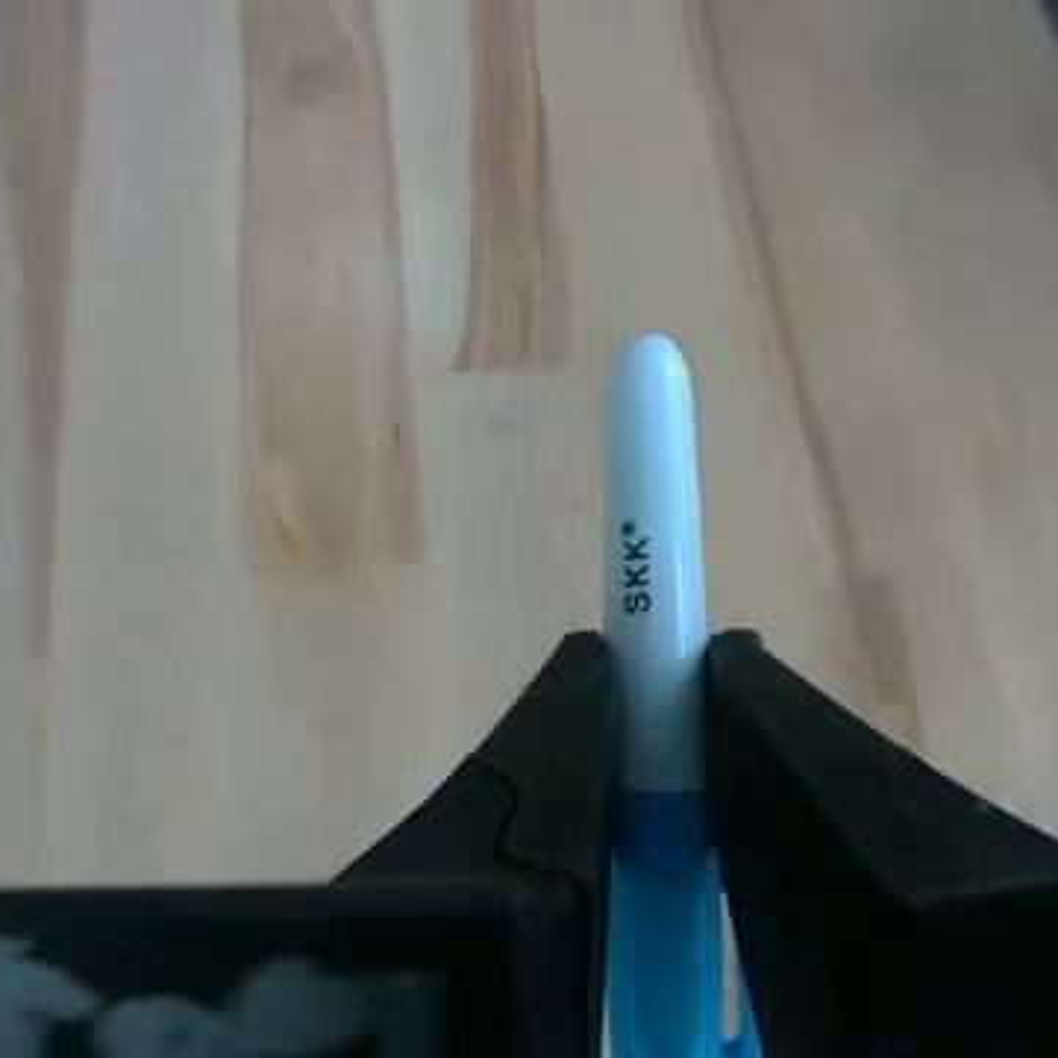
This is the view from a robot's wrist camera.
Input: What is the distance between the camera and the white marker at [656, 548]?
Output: approx. 0.102 m
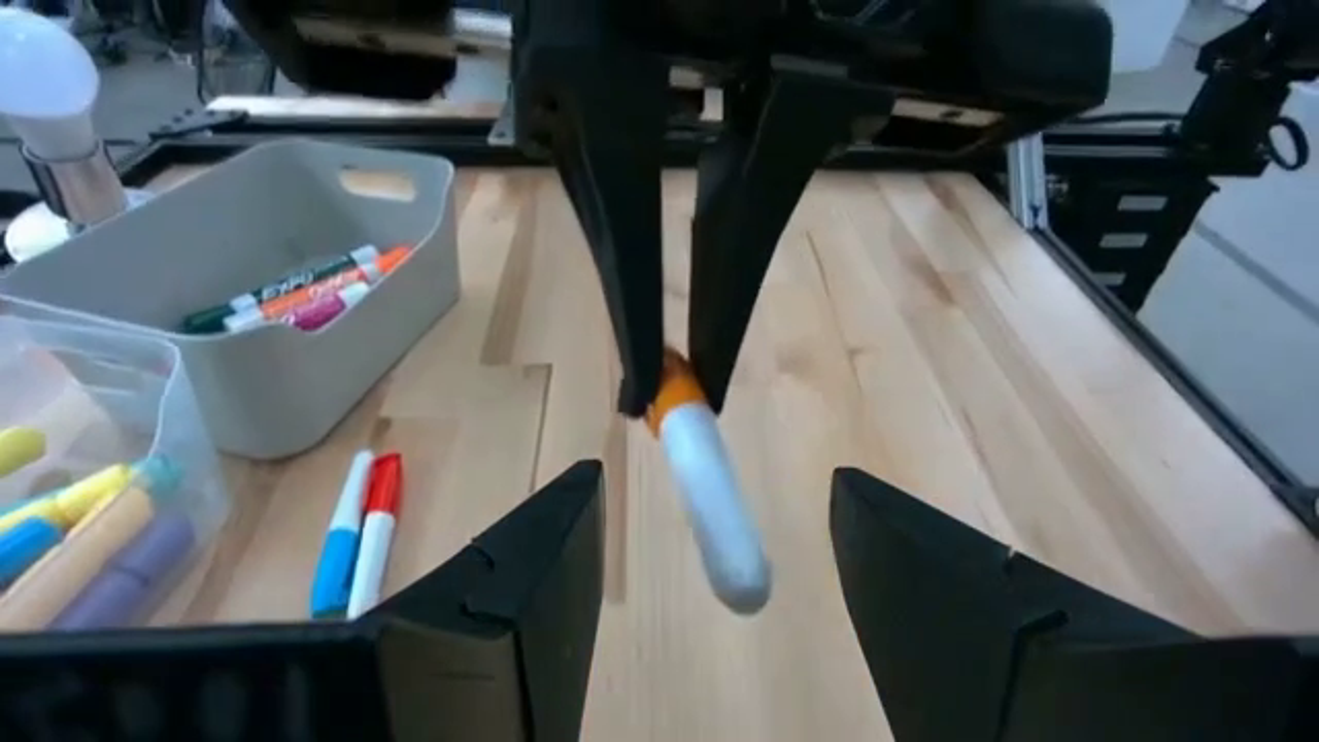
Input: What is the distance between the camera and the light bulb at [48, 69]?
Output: approx. 0.365 m
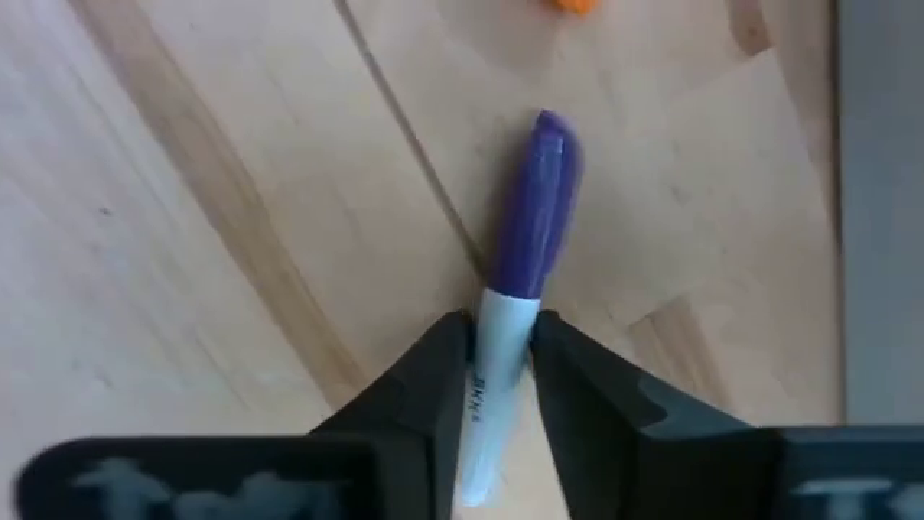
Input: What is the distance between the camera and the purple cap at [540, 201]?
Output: approx. 0.086 m
